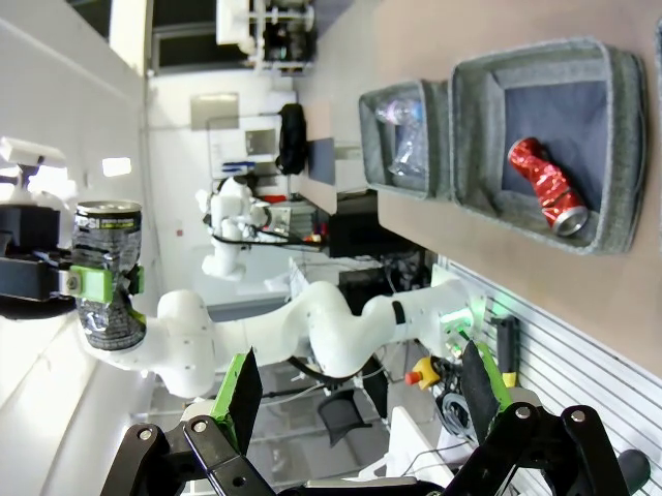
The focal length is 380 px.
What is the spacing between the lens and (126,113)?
4.126 m

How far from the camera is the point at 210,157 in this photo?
5.340 m

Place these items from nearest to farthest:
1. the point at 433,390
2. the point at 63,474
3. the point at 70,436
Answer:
the point at 433,390
the point at 63,474
the point at 70,436

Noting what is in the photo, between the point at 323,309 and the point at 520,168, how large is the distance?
1.613 feet

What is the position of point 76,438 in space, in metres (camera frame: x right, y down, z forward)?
(-1.790, 1.270, 1.936)

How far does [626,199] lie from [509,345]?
0.499m

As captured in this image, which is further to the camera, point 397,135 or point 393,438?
point 393,438

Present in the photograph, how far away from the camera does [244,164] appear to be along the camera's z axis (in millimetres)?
5480

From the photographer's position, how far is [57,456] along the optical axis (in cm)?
162.3

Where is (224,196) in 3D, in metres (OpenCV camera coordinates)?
(-0.492, -0.259, 1.620)

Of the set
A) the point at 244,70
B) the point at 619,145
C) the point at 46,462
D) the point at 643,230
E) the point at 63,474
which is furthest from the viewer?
the point at 244,70

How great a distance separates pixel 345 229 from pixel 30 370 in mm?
2025

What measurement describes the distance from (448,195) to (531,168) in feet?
0.803

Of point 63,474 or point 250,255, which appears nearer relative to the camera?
point 63,474

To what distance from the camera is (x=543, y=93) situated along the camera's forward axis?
41.4 cm

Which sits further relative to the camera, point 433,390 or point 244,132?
point 244,132

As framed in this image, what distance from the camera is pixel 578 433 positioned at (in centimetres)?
8.5

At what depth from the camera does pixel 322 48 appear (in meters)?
3.818

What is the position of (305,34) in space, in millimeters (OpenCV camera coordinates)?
(-354, -2626, 3960)

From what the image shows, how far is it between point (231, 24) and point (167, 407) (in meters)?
4.564

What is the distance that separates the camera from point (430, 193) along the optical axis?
63.7cm

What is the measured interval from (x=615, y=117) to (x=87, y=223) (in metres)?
0.443

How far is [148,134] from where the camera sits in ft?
16.511
